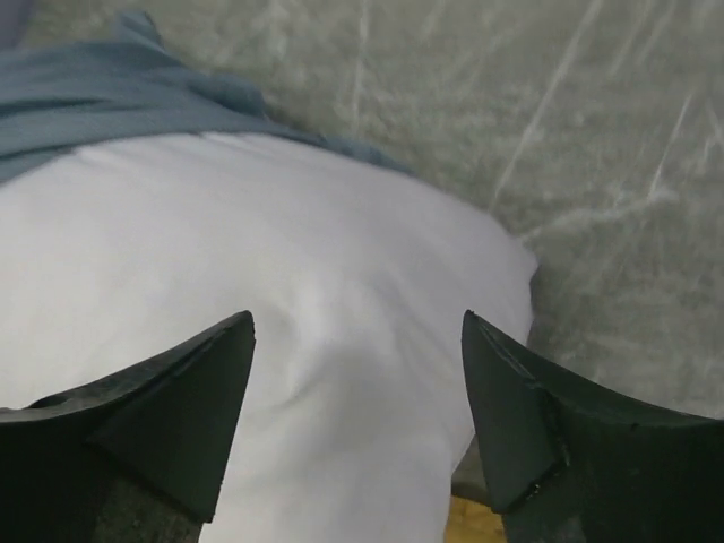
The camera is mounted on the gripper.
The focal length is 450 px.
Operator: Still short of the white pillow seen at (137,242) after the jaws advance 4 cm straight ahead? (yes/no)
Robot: Yes
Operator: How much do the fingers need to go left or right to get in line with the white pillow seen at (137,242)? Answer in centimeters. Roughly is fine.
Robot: Left 13 cm
